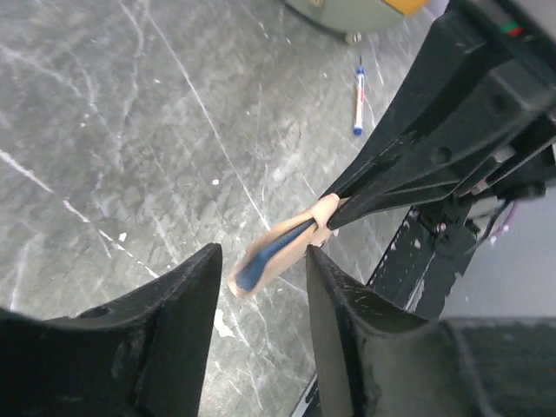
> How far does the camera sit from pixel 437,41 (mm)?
145mm
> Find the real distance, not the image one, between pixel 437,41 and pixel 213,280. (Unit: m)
0.139m
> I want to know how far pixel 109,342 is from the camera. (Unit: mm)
55mm
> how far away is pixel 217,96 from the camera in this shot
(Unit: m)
0.404m
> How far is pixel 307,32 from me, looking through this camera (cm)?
47.3cm
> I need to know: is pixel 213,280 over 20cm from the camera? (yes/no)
No
